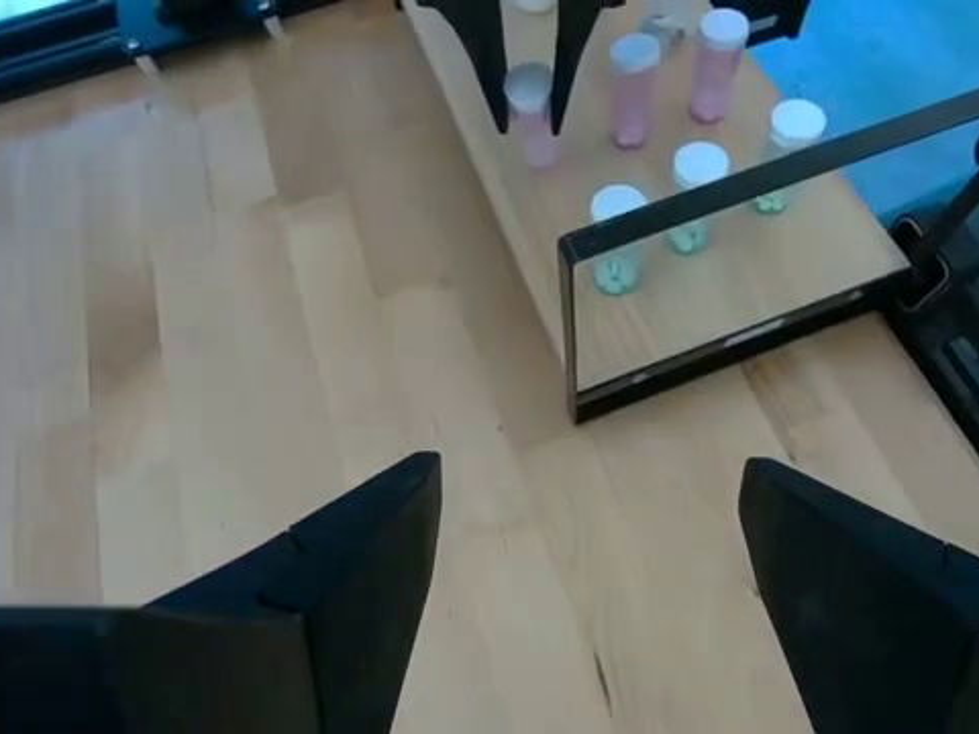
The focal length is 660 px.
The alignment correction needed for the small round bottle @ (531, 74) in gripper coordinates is 13 millimetres to the left and 84 millimetres up.
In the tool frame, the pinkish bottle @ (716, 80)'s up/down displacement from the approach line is 85 millimetres up.
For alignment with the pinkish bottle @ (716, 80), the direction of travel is right.
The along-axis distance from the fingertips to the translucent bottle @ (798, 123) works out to 251 millimetres.
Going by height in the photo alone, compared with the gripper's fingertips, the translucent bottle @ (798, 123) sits higher.
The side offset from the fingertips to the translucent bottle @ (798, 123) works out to 120 millimetres to the right.
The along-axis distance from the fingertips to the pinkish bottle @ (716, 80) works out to 322 millimetres.
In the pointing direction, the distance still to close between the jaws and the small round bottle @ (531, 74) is 274 millimetres.
